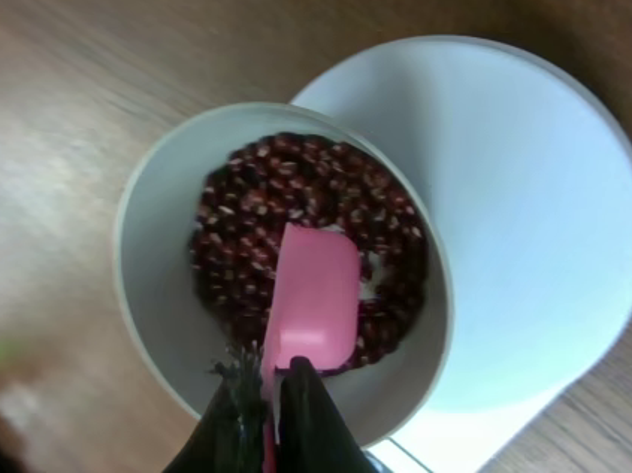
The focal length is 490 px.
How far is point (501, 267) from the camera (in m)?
0.17
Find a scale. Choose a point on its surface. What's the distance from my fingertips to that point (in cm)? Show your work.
Where the fingertips would meet: at (280, 381), depth ≈ 9.5 cm
Scale: at (505, 143), depth ≈ 15.9 cm
Ahead = object depth − fingertip depth = 15.9 − 9.5 = 6.4 cm
Right of the fingertips ≈ 7.4 cm
Down from the fingertips ≈ -5.4 cm
Straight-line distance = √(ahead² + right² + down²) = √(6.4² + 7.4² + (-5.4)²) = 11.2 cm
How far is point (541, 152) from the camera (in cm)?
15.5
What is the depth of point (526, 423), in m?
0.19
